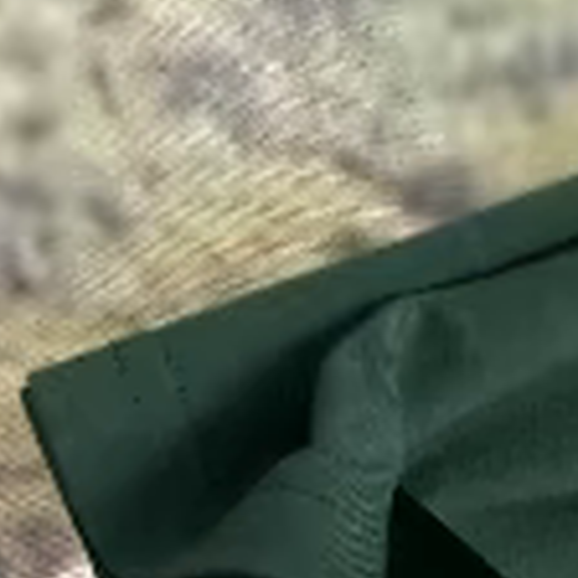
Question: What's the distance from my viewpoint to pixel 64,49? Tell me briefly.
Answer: The range from the camera to pixel 64,49 is 0.183 m.

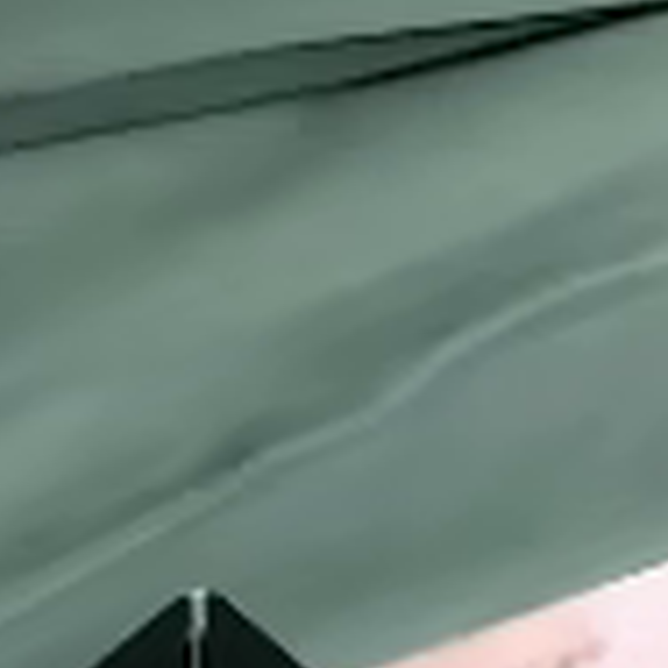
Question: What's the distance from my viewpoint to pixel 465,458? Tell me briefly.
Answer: The range from the camera to pixel 465,458 is 0.307 m.

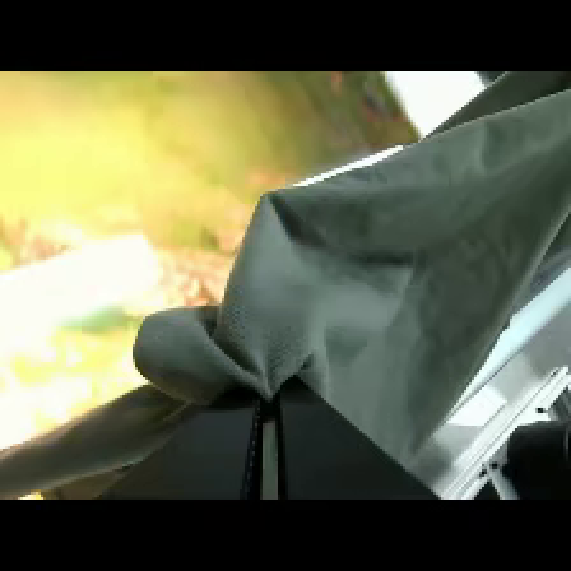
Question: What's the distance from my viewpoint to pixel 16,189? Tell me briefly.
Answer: The range from the camera to pixel 16,189 is 0.477 m.

